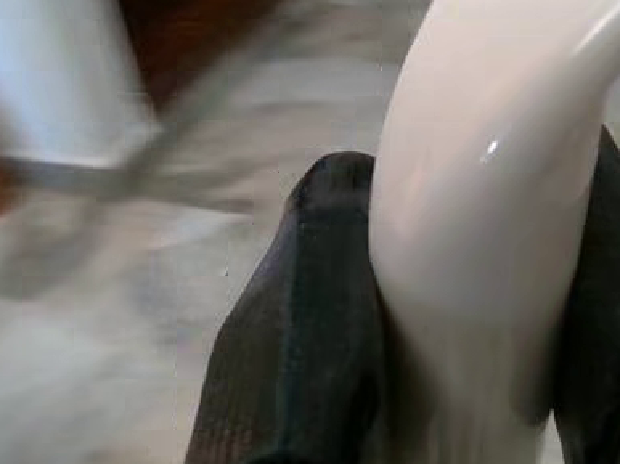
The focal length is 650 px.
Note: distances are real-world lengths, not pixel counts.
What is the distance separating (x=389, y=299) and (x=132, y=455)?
93.3 centimetres

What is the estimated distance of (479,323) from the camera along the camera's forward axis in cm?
6.0

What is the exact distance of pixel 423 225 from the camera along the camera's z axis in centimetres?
5.6

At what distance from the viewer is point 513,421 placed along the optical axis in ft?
0.237

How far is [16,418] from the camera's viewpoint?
97.7 cm

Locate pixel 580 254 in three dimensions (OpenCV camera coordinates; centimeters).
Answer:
(2.6, 0.2, 6.1)

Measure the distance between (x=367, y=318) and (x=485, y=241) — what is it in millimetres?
13

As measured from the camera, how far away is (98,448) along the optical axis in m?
0.930

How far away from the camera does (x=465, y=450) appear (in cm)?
7.3

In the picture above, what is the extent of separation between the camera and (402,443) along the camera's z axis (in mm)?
73

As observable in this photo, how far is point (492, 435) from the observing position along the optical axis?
7.2 centimetres

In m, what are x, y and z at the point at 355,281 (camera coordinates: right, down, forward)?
(0.004, 0.005, 0.062)

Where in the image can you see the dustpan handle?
[542,101]
